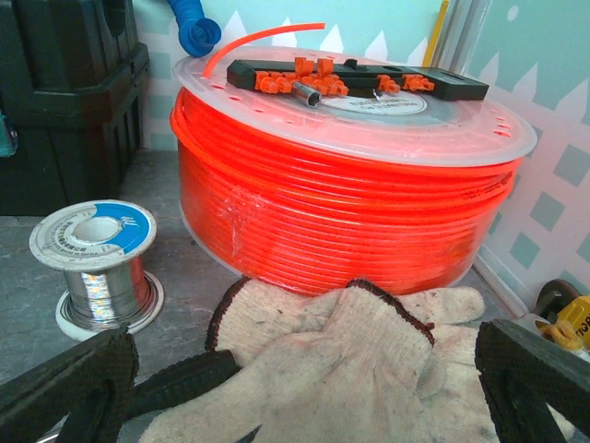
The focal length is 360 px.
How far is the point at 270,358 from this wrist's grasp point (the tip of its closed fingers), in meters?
0.111

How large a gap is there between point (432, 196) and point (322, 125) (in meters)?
0.082

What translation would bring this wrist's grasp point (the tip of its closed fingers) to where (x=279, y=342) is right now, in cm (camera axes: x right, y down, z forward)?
(-0.8, 3.6, 10.7)

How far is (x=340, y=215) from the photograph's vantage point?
222 mm

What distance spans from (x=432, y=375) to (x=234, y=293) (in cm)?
13.1

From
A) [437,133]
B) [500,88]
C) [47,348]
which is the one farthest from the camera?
[500,88]

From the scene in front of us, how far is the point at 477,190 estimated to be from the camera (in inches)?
9.37

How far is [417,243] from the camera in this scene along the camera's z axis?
0.239 meters

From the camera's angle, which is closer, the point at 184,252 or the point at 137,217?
the point at 137,217

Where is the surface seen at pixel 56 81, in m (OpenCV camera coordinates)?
(-0.156, -0.091, 0.234)

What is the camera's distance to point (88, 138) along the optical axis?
0.870 feet

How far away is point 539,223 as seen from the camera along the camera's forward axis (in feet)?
1.172

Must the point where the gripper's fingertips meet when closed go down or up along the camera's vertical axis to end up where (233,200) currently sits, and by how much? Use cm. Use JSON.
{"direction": "up", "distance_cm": 4.6}

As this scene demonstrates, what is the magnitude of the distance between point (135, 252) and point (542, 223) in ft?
1.222

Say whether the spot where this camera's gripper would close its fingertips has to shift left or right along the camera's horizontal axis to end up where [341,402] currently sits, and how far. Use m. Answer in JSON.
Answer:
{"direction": "right", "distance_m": 0.023}

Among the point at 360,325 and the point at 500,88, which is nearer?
the point at 360,325

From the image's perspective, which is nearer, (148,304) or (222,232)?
(148,304)

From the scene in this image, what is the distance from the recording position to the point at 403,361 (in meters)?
0.206

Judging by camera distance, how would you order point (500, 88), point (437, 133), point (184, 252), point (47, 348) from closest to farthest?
point (47, 348), point (437, 133), point (184, 252), point (500, 88)

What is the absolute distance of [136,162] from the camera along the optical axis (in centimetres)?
40.5

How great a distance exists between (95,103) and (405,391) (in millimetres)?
269

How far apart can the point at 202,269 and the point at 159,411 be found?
109mm

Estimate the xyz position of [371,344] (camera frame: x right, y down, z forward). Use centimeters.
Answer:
(4.6, 7.2, 20.5)

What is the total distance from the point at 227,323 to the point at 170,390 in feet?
0.167

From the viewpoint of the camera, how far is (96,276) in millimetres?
192

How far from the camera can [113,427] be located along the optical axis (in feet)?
0.277

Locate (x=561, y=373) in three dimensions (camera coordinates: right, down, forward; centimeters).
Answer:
(4.8, 2.7, 6.3)
